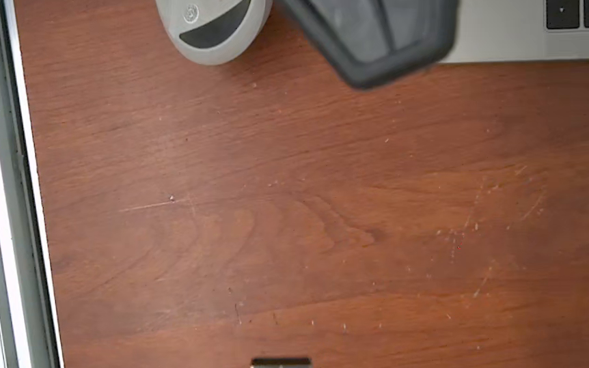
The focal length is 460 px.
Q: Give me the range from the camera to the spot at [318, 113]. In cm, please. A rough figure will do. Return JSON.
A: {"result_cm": 27}
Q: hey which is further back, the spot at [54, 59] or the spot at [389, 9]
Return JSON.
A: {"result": "spot at [54, 59]"}
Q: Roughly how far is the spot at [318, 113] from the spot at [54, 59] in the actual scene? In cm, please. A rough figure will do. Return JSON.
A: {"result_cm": 17}
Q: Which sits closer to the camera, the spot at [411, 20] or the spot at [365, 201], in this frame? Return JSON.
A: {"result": "spot at [411, 20]"}
